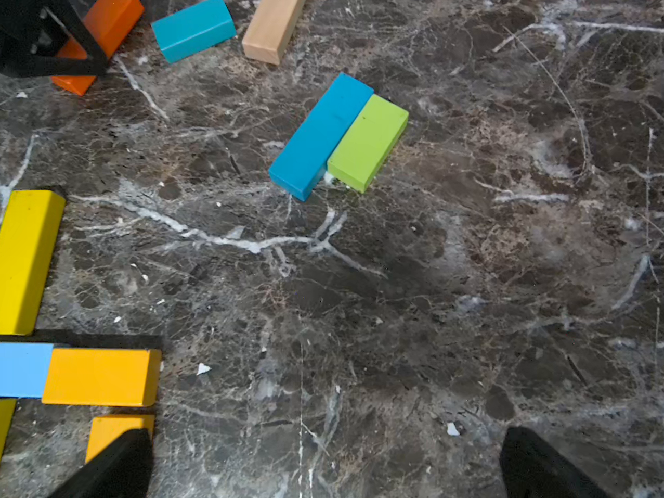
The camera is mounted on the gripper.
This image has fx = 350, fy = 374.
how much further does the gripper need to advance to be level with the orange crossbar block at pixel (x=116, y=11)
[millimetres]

Estimated 268 millimetres.

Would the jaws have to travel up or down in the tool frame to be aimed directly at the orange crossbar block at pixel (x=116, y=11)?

Shift up.

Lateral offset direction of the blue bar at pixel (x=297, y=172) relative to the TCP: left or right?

left

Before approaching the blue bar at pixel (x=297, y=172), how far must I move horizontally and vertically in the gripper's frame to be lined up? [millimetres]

The in-plane displacement from the gripper axis to the blue bar at pixel (x=297, y=172) amounts to 18 millimetres to the left and 23 millimetres up.

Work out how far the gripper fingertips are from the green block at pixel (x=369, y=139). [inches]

Around 7.4 inches, I'd say.

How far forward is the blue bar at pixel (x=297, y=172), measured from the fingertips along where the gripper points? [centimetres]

About 16.7 centimetres.

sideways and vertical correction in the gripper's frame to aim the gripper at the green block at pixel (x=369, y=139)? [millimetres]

Shift 31 millimetres to the right and 41 millimetres up.

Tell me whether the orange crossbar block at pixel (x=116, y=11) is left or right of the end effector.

Left.

